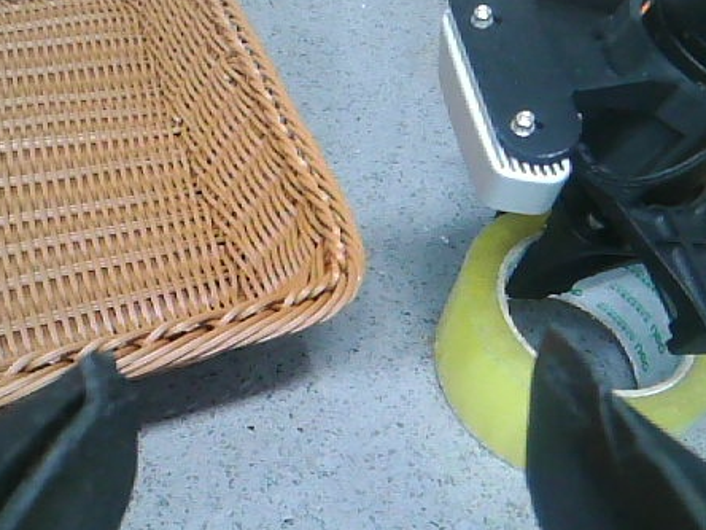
From the look of it, point (118, 258) is 341 mm from the camera.
Measured from the camera, point (638, 425) is 88 mm away.
The direct distance between point (488, 27) and point (118, 258) works out to 192 mm.
When point (488, 27) and point (261, 395) are compared by camera distance, the farther is point (261, 395).
The camera is separated from point (657, 206) by 266 mm.
